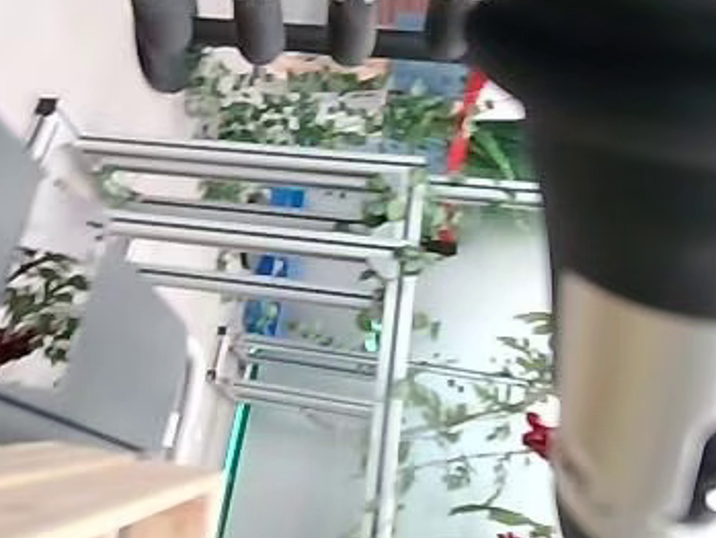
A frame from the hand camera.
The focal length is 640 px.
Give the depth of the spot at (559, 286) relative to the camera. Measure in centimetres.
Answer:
7.9 centimetres
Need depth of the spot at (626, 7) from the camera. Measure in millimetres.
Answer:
54 millimetres
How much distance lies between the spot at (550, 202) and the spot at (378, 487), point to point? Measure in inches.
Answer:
29.3 inches
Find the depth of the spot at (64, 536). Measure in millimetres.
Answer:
205 millimetres
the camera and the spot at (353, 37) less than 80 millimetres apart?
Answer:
no
